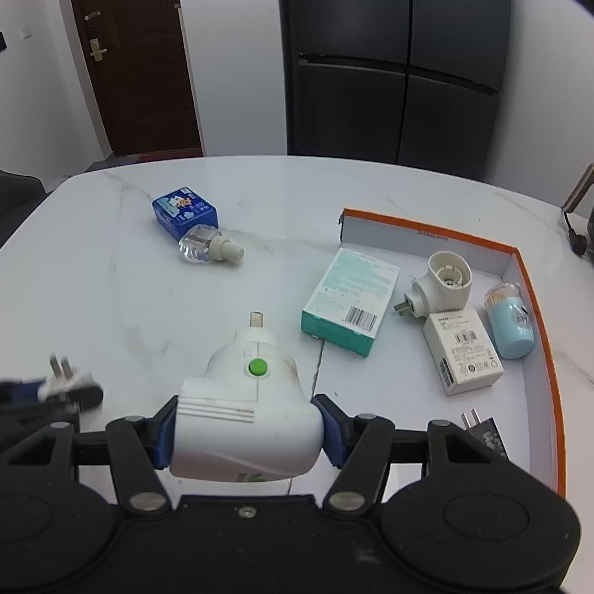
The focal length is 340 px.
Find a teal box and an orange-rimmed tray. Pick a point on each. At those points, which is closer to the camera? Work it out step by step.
Teal box: pixel (351, 302), depth ≈ 29.8 cm
Orange-rimmed tray: pixel (428, 233), depth ≈ 34.4 cm
Depths: 29.8 < 34.4
Closer: teal box
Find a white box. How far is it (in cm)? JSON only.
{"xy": [463, 350], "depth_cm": 26.0}
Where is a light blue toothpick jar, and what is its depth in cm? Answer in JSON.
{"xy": [511, 320], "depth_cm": 25.7}
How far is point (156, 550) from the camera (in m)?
0.043
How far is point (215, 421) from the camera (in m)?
0.100
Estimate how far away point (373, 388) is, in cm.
27.8
